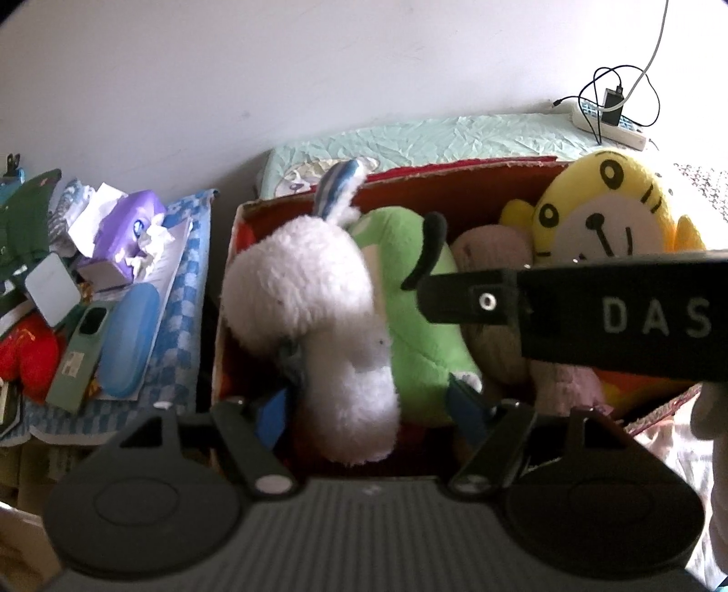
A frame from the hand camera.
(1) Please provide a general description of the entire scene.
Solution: A box with a red interior holds several plush toys, including a white one, a green one and a yellow one with a face. To the left, assorted items lie on a blue and white checked cloth. Behind the box are a pale green covered surface, a power strip with cables and a plain light wall.
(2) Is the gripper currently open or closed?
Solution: The gripper is open.
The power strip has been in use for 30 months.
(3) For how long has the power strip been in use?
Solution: The power strip has been in use for 30 months.
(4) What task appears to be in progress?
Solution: Handling plush toys in a box
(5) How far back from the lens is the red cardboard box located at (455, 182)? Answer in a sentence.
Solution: The camera is separated from the red cardboard box located at (455, 182) by 220 millimetres.
